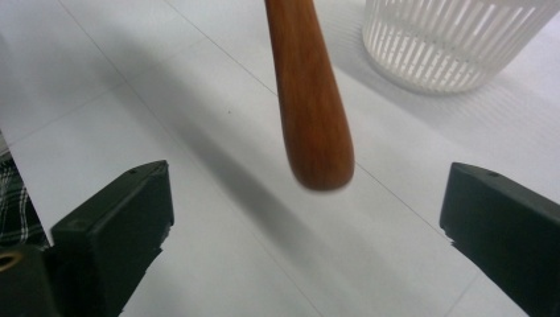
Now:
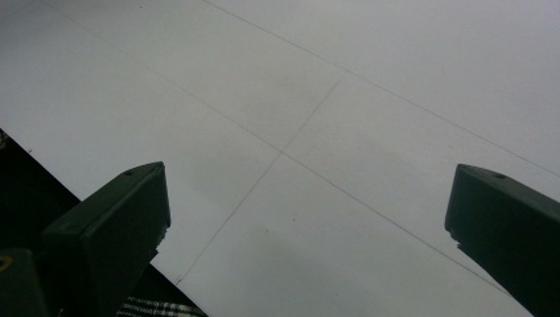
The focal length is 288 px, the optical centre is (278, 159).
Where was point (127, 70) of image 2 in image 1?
[202, 199]
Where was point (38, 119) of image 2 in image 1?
hidden
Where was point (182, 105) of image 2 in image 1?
[261, 269]
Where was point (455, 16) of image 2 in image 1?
out of view
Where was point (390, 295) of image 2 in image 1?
out of view
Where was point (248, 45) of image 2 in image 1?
[351, 195]
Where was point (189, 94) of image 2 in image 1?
[271, 254]
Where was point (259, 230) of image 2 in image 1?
out of view
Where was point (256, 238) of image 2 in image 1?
out of view
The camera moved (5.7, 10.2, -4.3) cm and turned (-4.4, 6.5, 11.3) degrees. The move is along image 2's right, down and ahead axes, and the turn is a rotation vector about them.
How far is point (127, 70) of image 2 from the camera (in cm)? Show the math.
Match in image 1: (202, 199)
Lens distortion: small
Without the rotation = (202, 199) rotated by (4.4, -6.5, -11.3) degrees = (174, 195)
Shift in y = 195 - 70 = 125 px
Pixels from centre = 195 - 159 = 36 px
Depth = (focal length × move down - pixels from centre × move ahead) / shift = (288 × 10.2 - 36 × (-4.3)) / 125 = (2937.6 - (-154.8)) / 125 = 3092.4 / 125 = 24.7 cm
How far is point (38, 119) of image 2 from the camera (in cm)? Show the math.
Match in image 1: hidden, so can't triangulate
Estimated depth ≈ 22.7 cm
